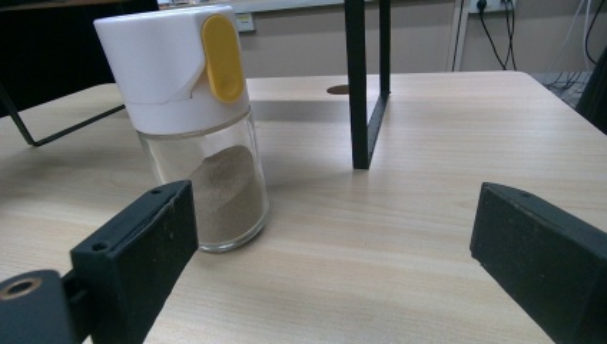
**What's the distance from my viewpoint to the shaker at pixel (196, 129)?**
That's 17.5 cm.

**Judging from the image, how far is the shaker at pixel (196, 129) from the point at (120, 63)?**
Around 4.9 cm, point to point.

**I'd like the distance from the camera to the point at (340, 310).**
Roughly 16.9 cm.

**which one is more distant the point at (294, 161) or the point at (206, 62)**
That's the point at (294, 161).

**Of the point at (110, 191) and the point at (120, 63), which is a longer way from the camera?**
The point at (110, 191) lies farther out.

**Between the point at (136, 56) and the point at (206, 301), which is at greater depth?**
I think the point at (206, 301).

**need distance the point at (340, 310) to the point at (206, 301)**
Roughly 7.8 cm.

